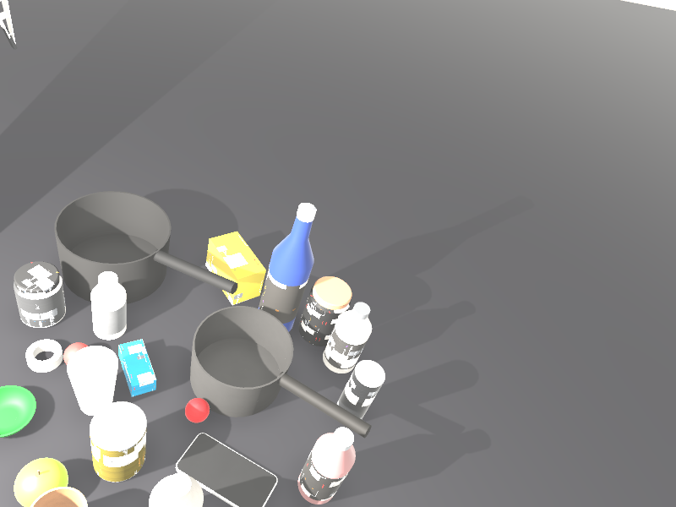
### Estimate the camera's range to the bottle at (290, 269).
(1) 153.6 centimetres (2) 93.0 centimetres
(2)

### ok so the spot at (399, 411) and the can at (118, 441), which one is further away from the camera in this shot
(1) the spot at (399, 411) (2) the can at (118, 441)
(1)

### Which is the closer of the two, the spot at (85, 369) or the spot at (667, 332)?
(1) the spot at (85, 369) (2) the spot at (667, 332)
(1)

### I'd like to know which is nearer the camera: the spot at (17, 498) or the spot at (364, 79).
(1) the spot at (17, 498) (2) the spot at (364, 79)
(1)

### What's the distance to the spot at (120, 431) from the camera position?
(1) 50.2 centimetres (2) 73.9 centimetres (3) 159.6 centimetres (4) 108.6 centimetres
(2)

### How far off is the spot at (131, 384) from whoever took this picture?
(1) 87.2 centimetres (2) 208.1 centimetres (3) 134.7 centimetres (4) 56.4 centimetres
(1)

